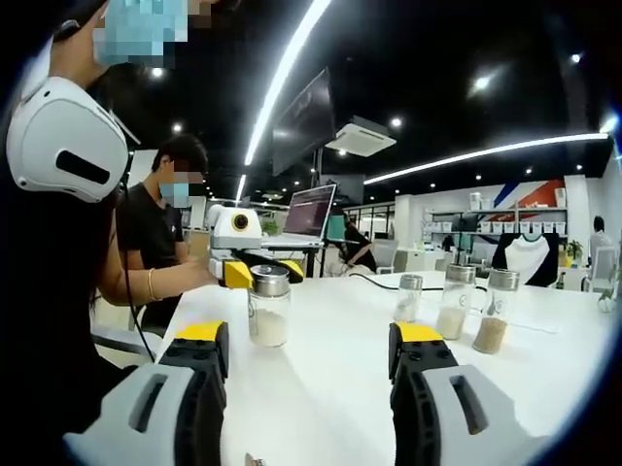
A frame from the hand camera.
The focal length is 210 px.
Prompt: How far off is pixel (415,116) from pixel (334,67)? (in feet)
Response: 5.0 feet

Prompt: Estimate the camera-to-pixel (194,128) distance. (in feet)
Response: 10.6 feet

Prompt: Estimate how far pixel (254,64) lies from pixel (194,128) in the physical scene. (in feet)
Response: 6.9 feet

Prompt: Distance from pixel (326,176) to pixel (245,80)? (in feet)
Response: 5.8 feet

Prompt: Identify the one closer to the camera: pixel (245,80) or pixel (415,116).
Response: Pixel (245,80)

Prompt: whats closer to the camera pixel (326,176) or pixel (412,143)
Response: Pixel (326,176)

